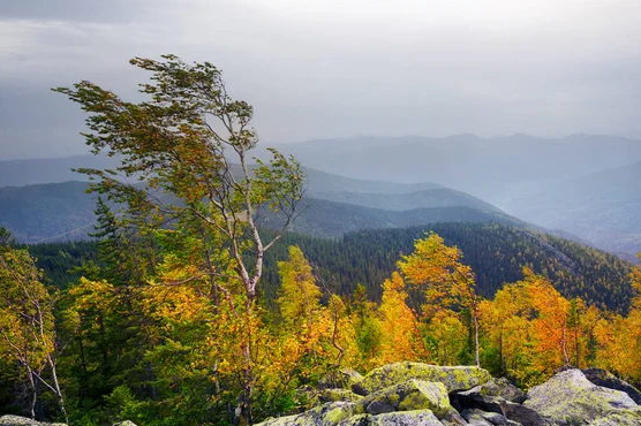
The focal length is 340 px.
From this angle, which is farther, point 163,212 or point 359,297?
point 359,297

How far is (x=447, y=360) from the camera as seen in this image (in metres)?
32.3

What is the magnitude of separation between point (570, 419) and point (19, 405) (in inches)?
1590

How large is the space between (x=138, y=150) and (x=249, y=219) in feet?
17.9

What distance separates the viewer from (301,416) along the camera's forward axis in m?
11.2

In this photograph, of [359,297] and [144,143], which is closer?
[144,143]

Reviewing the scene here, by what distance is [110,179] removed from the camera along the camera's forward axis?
1378 cm

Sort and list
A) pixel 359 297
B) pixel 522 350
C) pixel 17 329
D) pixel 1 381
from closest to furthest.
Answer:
pixel 17 329 → pixel 1 381 → pixel 522 350 → pixel 359 297

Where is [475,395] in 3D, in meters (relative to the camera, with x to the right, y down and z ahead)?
(6.39, 7.54, 13.80)

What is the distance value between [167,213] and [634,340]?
49.5 meters

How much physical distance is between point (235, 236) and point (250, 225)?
3.92 ft

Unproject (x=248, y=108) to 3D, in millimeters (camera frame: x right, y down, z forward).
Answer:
(-3345, -4845, 16123)

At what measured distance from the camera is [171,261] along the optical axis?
18637 millimetres

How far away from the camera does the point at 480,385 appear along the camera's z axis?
48.6 ft

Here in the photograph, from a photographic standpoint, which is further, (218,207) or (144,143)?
(218,207)

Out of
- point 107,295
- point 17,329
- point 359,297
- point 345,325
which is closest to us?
point 107,295

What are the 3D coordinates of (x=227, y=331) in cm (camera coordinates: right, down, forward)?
(-368, 471, 1363)

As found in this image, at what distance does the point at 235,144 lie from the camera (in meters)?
16.1

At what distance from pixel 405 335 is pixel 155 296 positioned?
73.1ft

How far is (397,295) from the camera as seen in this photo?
40.1 metres

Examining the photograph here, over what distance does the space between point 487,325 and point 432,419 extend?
36839mm

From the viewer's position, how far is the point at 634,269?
112 feet

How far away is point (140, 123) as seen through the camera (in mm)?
13414
